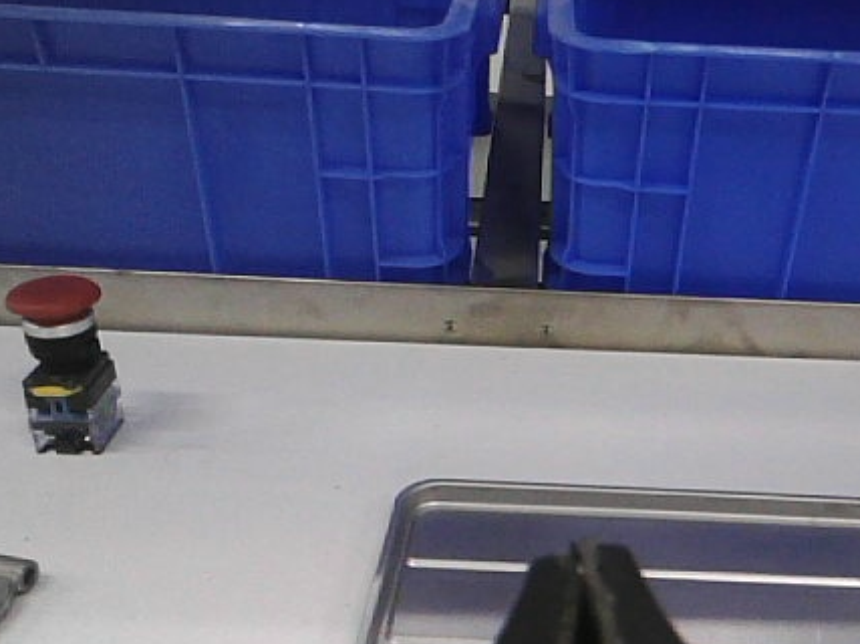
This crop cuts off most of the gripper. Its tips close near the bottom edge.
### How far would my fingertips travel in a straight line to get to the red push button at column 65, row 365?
15.8 inches away.

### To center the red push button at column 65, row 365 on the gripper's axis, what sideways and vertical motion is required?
Move 9.0 inches left and 3.6 inches down.

